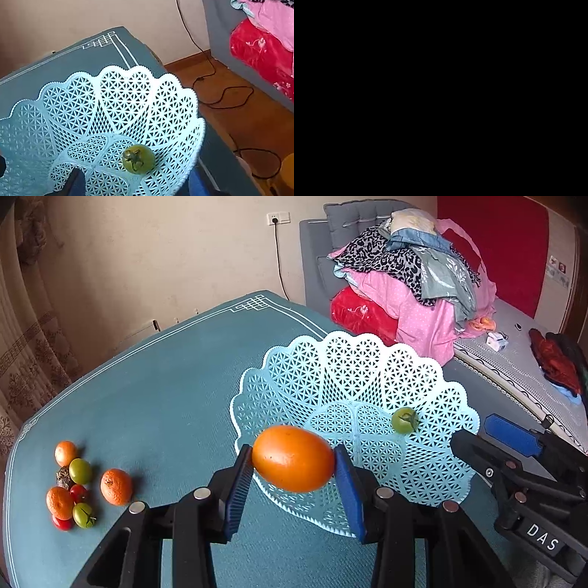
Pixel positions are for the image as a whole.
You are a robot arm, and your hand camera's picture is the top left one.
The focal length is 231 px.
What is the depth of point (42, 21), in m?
1.30
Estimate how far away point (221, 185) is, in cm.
18.0
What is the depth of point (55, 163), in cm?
23.7
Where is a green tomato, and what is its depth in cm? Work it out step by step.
Location: (137, 159)
Edge pixels: (122, 159), (155, 159)
Size in the image = 155 - 122 = 33 px
Real size ~ 2.9 cm
Distance = focal length * real size / size in the image = 231 * 2.9 / 33 = 20.3 cm
